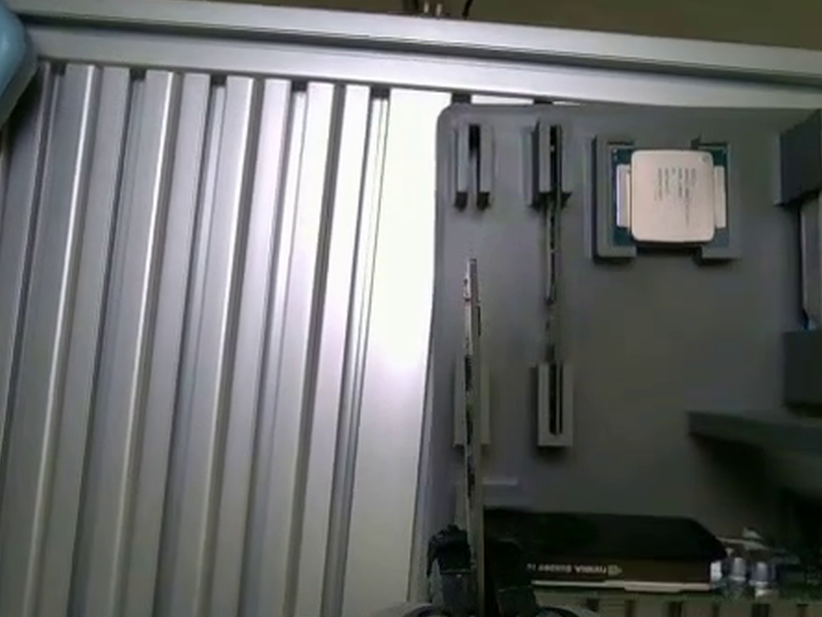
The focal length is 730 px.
### Is the square silver processor chip too wide for fingers limited to a 10 cm opening? Reply YES or NO.
NO

### Which way does the square silver processor chip need to move, left or right, to be horizontally centred in the photo?
left

